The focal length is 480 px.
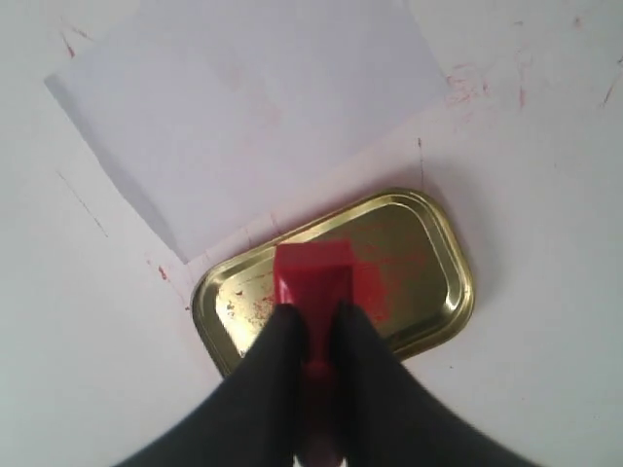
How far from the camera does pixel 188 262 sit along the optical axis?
0.240m

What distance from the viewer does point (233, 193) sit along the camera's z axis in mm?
232

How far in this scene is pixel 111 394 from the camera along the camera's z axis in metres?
0.256

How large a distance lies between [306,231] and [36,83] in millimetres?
140

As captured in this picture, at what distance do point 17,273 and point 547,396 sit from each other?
10.97 inches

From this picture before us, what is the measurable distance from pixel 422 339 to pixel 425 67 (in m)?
0.132

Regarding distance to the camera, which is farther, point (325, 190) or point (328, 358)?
point (325, 190)

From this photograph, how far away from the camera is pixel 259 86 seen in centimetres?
22.0

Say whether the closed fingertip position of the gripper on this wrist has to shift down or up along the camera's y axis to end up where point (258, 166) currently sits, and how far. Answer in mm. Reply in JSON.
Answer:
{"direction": "up", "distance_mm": 53}

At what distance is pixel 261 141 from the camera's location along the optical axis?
0.742ft

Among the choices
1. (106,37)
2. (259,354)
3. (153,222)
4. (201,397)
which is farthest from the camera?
(201,397)

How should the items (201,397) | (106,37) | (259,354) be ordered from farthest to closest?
(201,397)
(106,37)
(259,354)

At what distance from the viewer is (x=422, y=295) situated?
0.240m

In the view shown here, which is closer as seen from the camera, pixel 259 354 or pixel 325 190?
pixel 259 354

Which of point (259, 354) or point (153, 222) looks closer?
point (259, 354)

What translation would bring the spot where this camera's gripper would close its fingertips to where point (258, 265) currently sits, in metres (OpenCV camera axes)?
(-0.027, -0.005, 0.117)

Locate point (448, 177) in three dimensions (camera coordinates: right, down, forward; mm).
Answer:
(66, -16, 230)

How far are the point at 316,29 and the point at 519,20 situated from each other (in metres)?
0.090

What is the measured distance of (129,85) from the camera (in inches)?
8.65

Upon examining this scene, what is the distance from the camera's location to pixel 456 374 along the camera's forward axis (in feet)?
0.828

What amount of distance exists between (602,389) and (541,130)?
14.1cm

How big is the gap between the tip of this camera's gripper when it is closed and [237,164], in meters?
0.127

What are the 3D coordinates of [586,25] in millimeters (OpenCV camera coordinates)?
(122, -82, 215)

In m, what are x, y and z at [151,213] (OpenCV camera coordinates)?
(-0.077, 0.001, 0.234)

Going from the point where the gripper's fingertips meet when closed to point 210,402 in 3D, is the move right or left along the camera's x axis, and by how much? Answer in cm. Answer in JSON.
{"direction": "left", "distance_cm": 1.7}

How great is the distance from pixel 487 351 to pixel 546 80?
136 mm

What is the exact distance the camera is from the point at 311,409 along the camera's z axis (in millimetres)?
103
